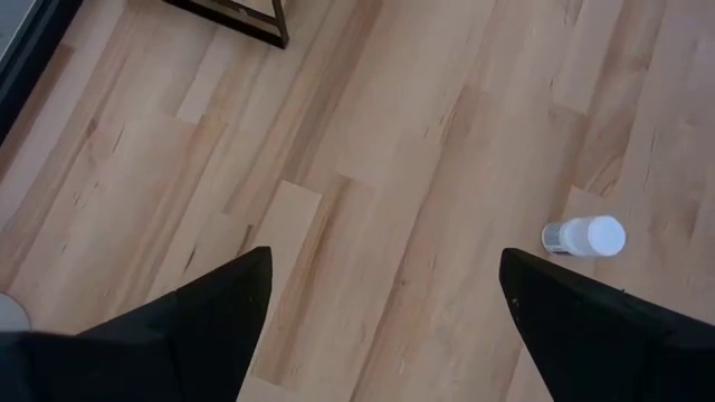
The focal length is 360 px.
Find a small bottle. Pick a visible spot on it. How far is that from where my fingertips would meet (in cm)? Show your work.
Where the fingertips would meet: pixel (393, 267), depth ≈ 11.0 cm
Small bottle: pixel (589, 236), depth ≈ 29.7 cm
Ahead = object depth - fingertip depth = 29.7 - 11.0 = 18.7 cm
Right of the fingertips ≈ 18.0 cm
Down from the fingertips ≈ 0.7 cm
Straight-line distance = sqrt(ahead^2 + right^2 + down^2) = sqrt(18.7^2 + 18.0^2 + 0.7^2) = 26.0 cm
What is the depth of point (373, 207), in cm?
35.2
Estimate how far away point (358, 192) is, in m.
0.353
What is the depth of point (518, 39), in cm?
38.7
